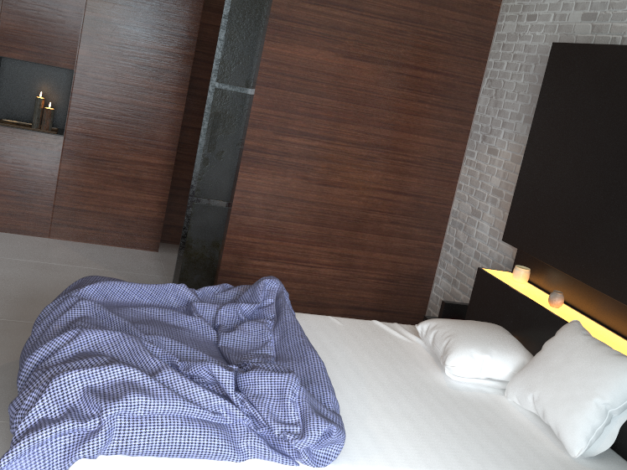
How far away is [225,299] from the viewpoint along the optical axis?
347 cm

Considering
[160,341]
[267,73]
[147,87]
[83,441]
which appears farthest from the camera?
[147,87]

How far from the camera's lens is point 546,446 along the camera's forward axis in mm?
2921

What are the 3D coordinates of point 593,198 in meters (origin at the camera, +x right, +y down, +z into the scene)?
(1.31, -0.17, 3.53)

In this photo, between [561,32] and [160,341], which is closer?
[160,341]

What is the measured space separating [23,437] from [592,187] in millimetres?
2699

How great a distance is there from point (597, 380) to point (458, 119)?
242 centimetres

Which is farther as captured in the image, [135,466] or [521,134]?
[521,134]

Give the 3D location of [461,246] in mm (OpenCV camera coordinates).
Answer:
(971, 73, 4944)

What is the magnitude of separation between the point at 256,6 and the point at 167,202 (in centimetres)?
193

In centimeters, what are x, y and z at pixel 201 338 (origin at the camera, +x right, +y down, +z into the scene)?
(-45, 42, 302)

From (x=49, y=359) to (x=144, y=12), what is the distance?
3576mm

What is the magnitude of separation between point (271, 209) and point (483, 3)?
1.92 metres

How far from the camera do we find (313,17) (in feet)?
14.7

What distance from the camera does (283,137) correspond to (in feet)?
15.2

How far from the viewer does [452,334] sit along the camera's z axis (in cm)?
348

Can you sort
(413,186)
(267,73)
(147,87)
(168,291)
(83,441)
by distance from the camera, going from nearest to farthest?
(83,441) < (168,291) < (267,73) < (413,186) < (147,87)

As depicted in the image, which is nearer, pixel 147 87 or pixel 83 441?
pixel 83 441

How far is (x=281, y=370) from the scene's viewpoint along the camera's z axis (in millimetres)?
2539

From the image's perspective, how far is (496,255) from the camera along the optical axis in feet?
14.9

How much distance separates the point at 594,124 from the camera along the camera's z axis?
358cm

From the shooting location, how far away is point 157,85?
5510mm

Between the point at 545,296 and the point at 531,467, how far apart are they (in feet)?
4.20
